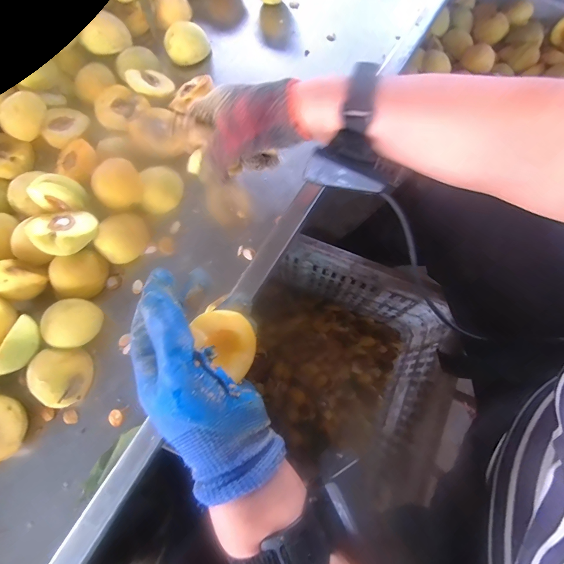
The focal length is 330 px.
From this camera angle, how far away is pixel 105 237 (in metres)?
0.365

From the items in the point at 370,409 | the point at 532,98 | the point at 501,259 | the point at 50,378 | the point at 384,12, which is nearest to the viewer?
the point at 532,98

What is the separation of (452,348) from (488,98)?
28.8cm

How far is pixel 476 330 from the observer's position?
38.9 cm

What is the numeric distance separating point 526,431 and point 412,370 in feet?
1.047

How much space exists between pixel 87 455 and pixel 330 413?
0.440 meters

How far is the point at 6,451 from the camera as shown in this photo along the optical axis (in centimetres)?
31.1

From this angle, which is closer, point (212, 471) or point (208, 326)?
point (212, 471)

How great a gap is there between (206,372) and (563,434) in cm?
25.4

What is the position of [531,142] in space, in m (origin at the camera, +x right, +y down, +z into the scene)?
(0.170, -0.095, 0.222)

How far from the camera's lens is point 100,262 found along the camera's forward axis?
1.213 feet

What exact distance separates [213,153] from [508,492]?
38.3cm

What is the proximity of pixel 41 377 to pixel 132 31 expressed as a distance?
0.479 metres

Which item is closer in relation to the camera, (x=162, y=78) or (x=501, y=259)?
(x=501, y=259)

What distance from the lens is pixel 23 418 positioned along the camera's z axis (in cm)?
32.3

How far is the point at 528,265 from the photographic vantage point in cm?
35.4

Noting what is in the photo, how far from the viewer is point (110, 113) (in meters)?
0.404

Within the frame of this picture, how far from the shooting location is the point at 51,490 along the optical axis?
1.035ft

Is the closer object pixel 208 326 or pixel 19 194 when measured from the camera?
pixel 208 326

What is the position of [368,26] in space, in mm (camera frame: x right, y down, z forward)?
(129, -381, 485)

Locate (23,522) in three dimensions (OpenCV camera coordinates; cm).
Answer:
(-24.3, 22.6, 30.6)

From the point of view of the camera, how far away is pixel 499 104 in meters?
0.234

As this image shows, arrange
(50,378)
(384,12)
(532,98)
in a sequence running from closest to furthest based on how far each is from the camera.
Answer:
1. (532,98)
2. (50,378)
3. (384,12)
